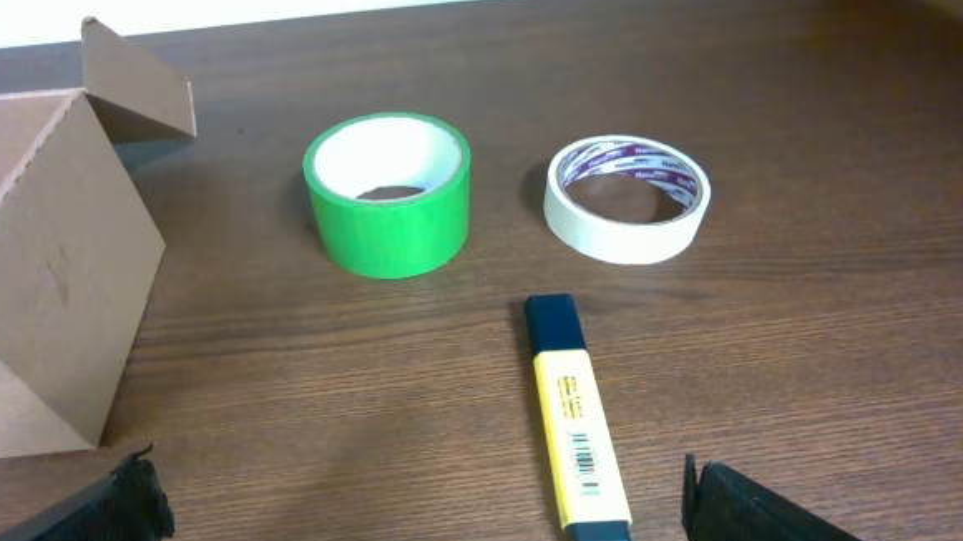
Supposing the image were spun a quarter turn twice, would the white tape roll near (620, 243) lie to the right or left of the green tape roll near (391, 238)?
[a] left
[b] right
Answer:
a
Does nudging the white tape roll near (620, 243) on its left side, as the camera sees it, move it farther or closer, relative to the green tape roll near (391, 238)?
[a] closer
[b] farther
Answer:
b
